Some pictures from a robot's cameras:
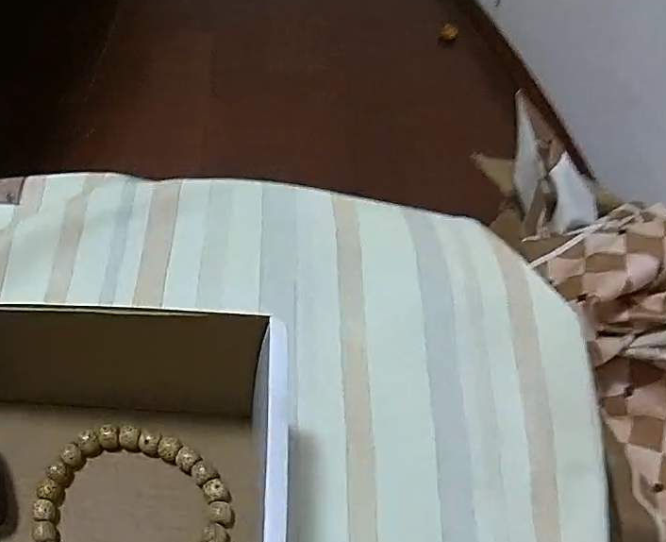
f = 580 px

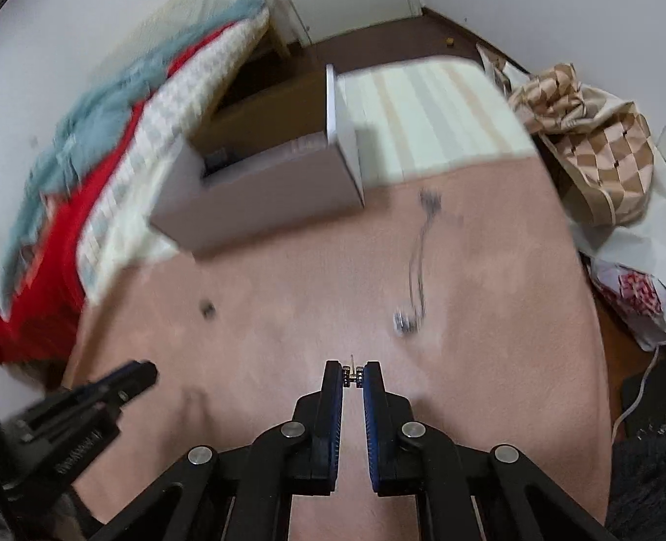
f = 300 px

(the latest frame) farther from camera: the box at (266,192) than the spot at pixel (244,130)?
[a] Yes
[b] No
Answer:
[b]
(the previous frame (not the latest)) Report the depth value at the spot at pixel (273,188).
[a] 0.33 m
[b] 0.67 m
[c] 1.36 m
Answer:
[a]
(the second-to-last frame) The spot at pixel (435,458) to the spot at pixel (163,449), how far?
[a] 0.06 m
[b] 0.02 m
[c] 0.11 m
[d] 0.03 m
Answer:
[c]
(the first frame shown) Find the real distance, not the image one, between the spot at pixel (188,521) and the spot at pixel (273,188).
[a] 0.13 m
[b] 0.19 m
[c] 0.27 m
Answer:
[b]
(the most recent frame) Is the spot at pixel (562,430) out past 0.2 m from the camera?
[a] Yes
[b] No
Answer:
[b]
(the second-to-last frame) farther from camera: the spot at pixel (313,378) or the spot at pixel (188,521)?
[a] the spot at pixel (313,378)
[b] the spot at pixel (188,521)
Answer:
[a]
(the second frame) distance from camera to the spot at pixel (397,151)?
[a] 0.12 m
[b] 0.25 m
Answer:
[b]
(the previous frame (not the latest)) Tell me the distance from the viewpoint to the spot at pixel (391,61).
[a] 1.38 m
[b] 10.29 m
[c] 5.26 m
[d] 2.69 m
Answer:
[a]
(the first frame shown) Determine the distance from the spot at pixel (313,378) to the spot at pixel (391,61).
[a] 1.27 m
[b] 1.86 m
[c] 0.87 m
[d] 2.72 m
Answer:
[a]
